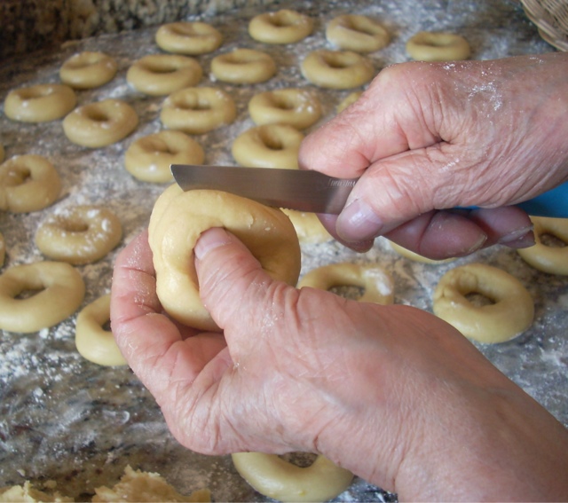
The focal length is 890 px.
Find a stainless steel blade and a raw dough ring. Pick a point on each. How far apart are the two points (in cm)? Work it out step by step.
Stainless steel blade: pixel (271, 185), depth ≈ 39.6 cm
Raw dough ring: pixel (203, 216), depth ≈ 36.9 cm
Difference across the image ≈ 3.1 cm
Depth difference = 39.6 − 36.9 = 2.7 cm
Total distance = √(difference across the image² + depth difference²) = √(3.1² + 2.7²) = 4.1 cm
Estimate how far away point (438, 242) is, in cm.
43.0
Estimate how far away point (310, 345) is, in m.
0.323
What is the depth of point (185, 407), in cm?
34.9
